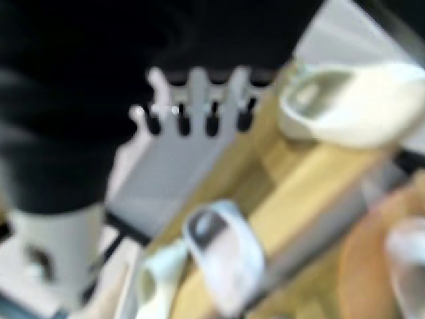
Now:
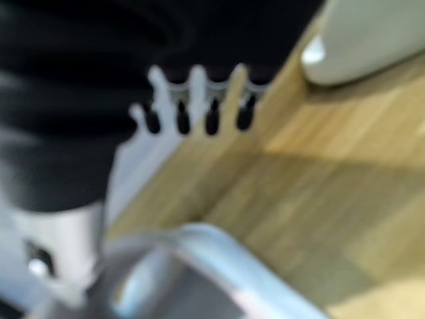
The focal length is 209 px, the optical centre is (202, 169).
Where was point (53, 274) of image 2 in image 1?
on the gripper
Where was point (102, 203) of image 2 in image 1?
on the gripper
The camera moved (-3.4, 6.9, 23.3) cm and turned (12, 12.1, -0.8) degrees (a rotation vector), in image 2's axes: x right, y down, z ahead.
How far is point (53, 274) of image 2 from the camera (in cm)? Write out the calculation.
Same point in image 1: it moves with the camera, so can't triangulate
Depth by eye ~ 9.6 cm
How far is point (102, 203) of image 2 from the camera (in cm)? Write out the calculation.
Same point in image 1: it moves with the camera, so can't triangulate
Depth by eye ~ 8.7 cm
